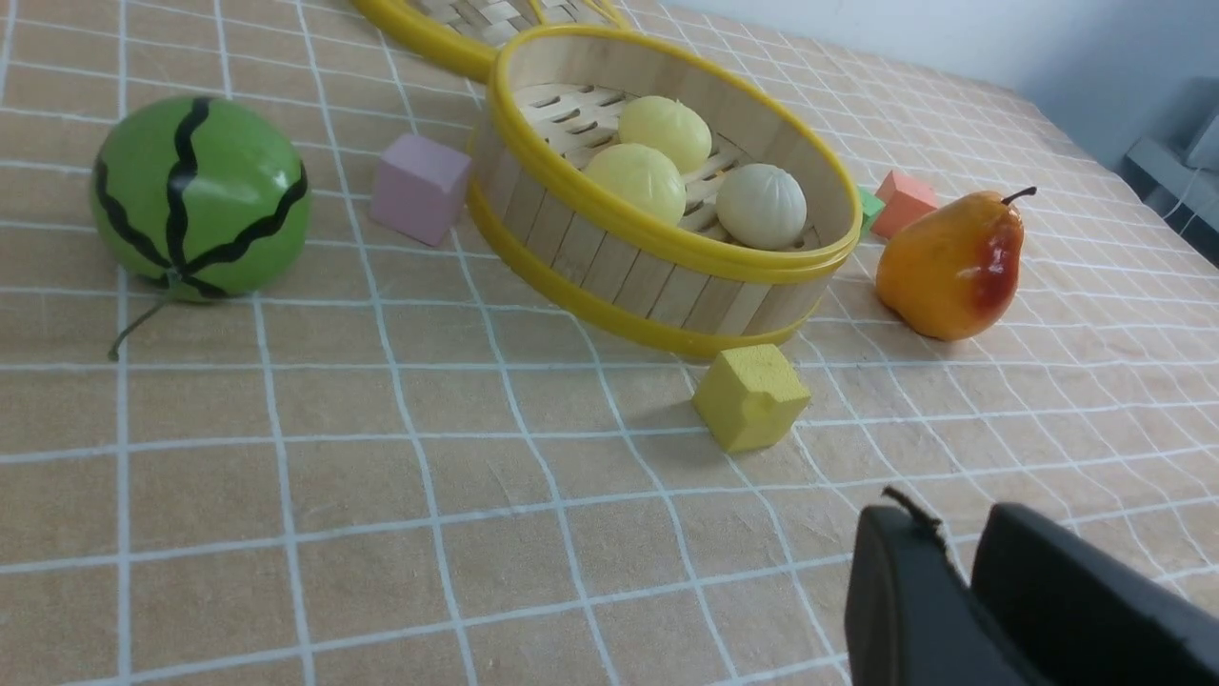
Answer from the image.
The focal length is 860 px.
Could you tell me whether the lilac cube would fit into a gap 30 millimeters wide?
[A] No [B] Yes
[A]
